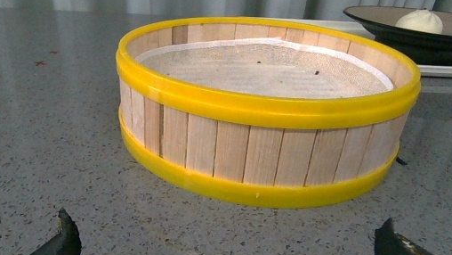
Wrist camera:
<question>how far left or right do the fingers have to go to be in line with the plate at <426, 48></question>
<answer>right 26.6 cm</answer>
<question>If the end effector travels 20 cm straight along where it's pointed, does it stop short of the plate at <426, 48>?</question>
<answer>yes</answer>
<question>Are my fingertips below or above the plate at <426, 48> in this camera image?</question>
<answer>below</answer>
